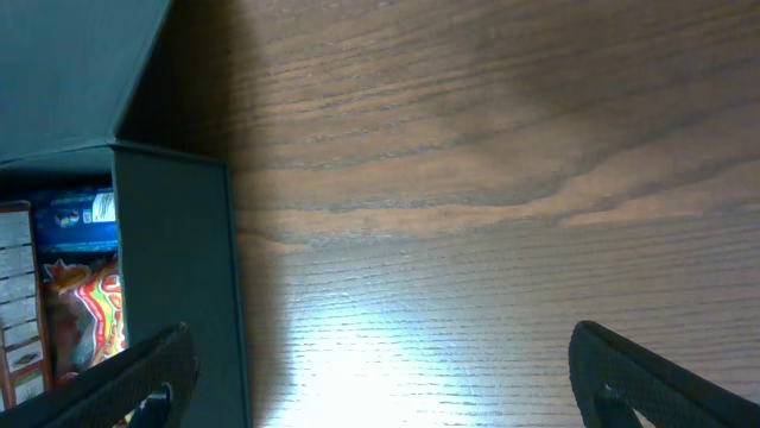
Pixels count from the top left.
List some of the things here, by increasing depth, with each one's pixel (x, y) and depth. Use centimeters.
- dark green box: [70, 70], 20.0 cm
- blue package: [82, 220], 21.9 cm
- colorful candy bag: [83, 302], 23.7 cm

